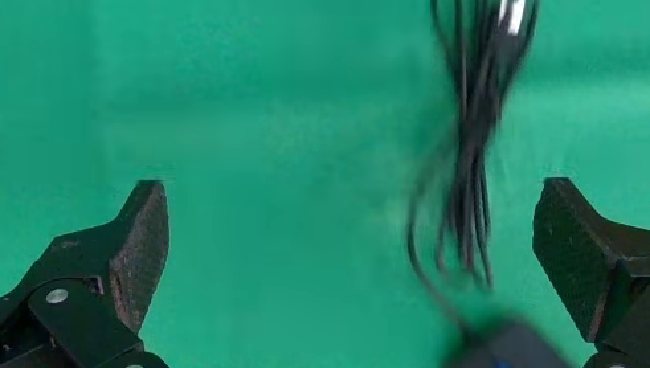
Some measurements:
How far away from the viewer does the surface at (385, 350) sit? Roughly is fine.
0.28m
How far does the surface at (261, 358) sit from the surface at (241, 54)? Roughly is fine.
0.14m
Let me know the depth of the surface at (208, 95). Roughly is fine.
0.27m
How far away from the viewer does the surface at (261, 358) sit? Roughly is fine.
0.28m
Depth of the surface at (249, 332) from the viewer? Roughly is fine.
0.27m
Find the real distance, not the image one, between the surface at (158, 1) and the surface at (385, 350). Roughly is fine.
0.20m
How far apart, point to point, are the surface at (340, 295) and the surface at (249, 332)? Roughly is fine.
0.05m
